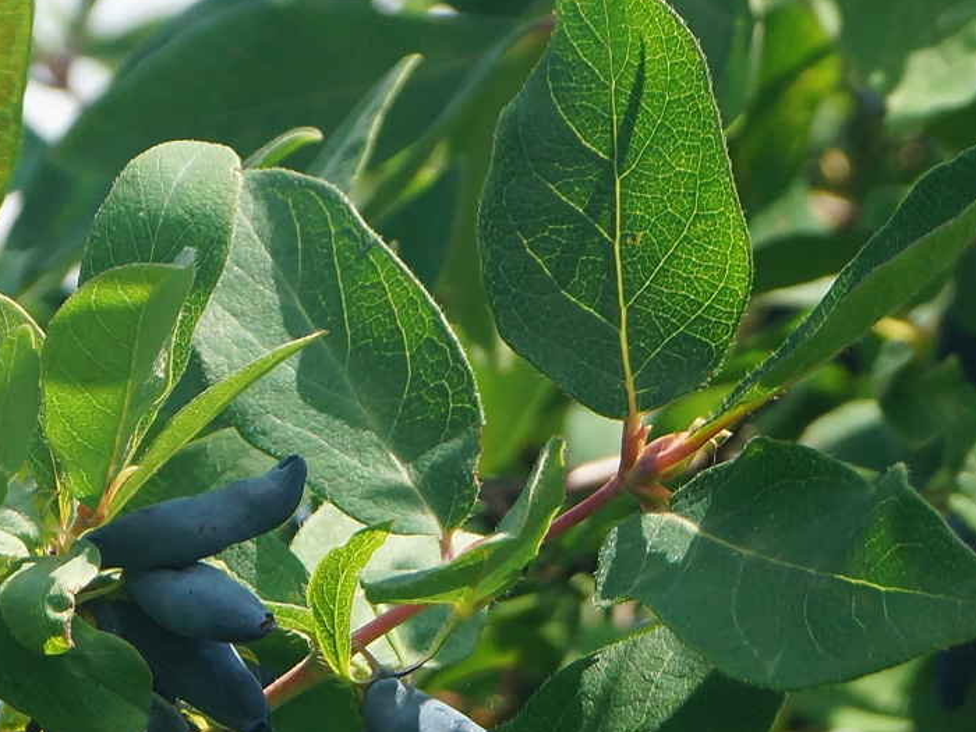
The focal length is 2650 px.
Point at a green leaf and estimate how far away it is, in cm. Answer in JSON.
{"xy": [614, 187], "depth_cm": 27.7}
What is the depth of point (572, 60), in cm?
27.2
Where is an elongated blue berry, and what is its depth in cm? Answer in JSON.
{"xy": [202, 520], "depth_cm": 26.4}
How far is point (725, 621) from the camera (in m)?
0.26
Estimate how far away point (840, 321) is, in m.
0.27
